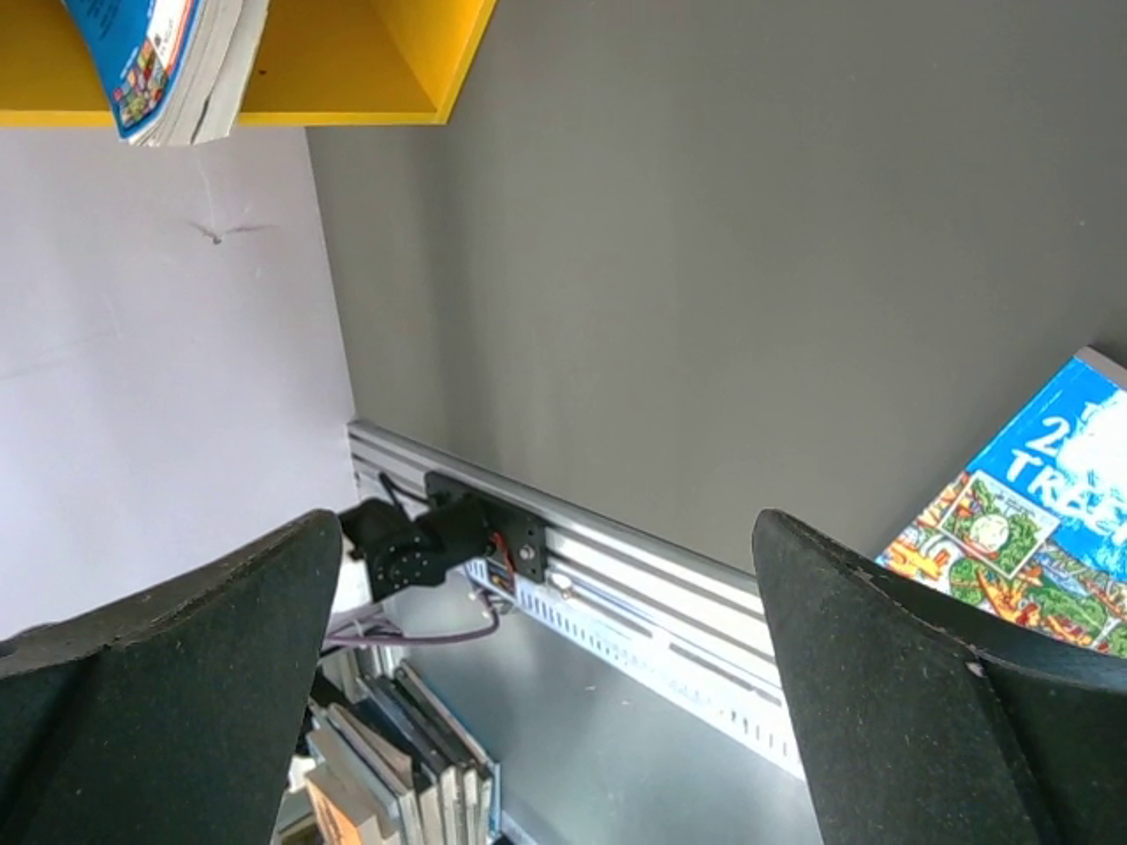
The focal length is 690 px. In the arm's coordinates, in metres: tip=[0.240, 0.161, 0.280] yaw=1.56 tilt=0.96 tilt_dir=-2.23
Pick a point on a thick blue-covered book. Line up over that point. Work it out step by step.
Thick blue-covered book: pixel (1023, 537)
Going straight down, the gripper lands at: (986, 340)
Offset right in the image: about 0.038 m
Offset up in the image: about -0.082 m
Image right, in the arm's axes = (cos(yaw), sin(yaw)) = (cos(1.56), sin(1.56)) = (0.011, 1.000)
Image up, in the arm's axes = (-sin(yaw), cos(yaw)) = (-1.000, 0.011)
Move = offset right * image right + offset up * image up = 0.038 * (0.011, 1.000) + (-0.082) * (-1.000, 0.011) = (0.082, 0.037) m
Target = tip + move = (0.240, 0.161) + (0.082, 0.037) = (0.322, 0.198) m
Length of the move = sqrt(0.082^2 + 0.037^2) = 0.090 m
Already lined up (within 0.02 m)? 0.090 >= 0.02, so no
